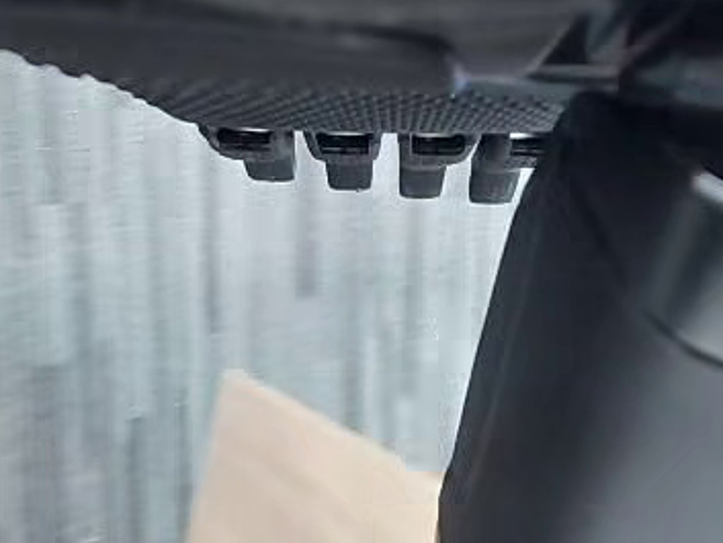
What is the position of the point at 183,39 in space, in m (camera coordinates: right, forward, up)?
(-0.016, 0.055, 0.021)

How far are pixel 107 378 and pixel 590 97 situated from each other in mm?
676

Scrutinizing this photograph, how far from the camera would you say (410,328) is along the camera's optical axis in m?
0.896

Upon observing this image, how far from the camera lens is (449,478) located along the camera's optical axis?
0.249 ft

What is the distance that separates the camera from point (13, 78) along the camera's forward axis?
1.812 ft

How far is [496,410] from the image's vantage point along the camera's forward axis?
5.9 cm

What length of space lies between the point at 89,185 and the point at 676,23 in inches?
24.95

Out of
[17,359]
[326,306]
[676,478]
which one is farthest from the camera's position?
[326,306]

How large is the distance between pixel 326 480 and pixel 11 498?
0.347 metres

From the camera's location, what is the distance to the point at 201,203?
677 millimetres

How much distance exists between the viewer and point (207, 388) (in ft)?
2.372

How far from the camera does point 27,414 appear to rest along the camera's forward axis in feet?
2.021

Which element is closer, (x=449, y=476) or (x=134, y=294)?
(x=449, y=476)

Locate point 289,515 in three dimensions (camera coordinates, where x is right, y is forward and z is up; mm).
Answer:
(-57, 512, -198)

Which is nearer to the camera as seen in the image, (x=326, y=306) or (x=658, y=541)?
(x=658, y=541)

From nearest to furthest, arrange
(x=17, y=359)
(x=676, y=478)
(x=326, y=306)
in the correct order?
(x=676, y=478)
(x=17, y=359)
(x=326, y=306)

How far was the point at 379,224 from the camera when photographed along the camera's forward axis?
82.6 cm

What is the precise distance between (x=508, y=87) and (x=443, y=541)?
0.176 feet

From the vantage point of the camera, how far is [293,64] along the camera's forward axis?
0.056 m

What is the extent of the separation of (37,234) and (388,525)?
0.418 metres

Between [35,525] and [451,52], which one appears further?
[35,525]

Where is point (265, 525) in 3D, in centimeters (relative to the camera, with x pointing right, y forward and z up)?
(-8.1, 54.0, -21.7)

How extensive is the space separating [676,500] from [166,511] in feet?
2.501
